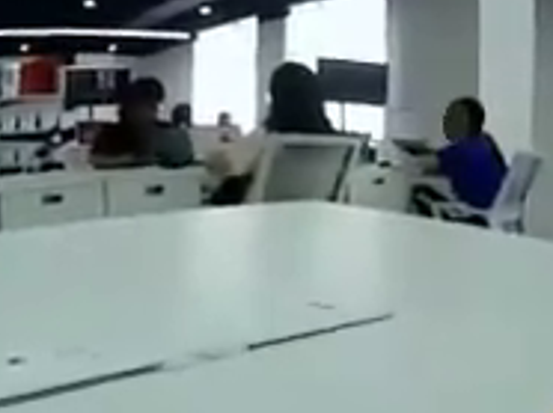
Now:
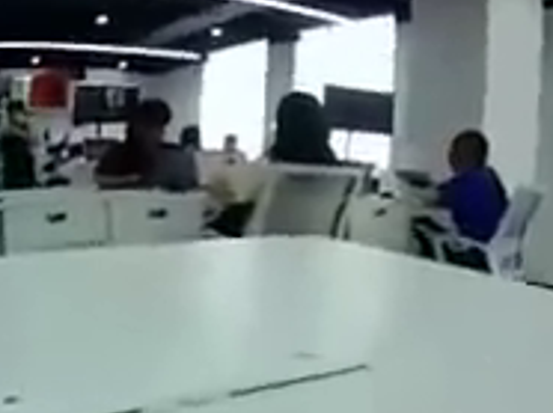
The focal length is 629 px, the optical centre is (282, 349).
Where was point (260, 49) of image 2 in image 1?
[250, 26]
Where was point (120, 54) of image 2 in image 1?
[109, 38]
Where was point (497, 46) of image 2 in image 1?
[490, 13]
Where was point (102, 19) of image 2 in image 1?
[90, 3]
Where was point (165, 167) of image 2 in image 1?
[159, 144]
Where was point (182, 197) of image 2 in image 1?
[179, 173]
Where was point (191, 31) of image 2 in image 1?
[181, 10]
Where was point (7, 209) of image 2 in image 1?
[2, 194]
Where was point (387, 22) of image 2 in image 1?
out of view
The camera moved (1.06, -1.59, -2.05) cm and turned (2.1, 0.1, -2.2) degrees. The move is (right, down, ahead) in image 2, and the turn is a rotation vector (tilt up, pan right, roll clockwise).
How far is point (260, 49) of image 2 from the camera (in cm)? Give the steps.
In image 1: (250, 26)
Lens distortion: too large to triangulate
Depth by eye ≈ 602.5 cm
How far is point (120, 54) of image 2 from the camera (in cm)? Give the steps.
In image 1: (109, 38)
Lens distortion: too large to triangulate
Depth by eye ≈ 592.7 cm
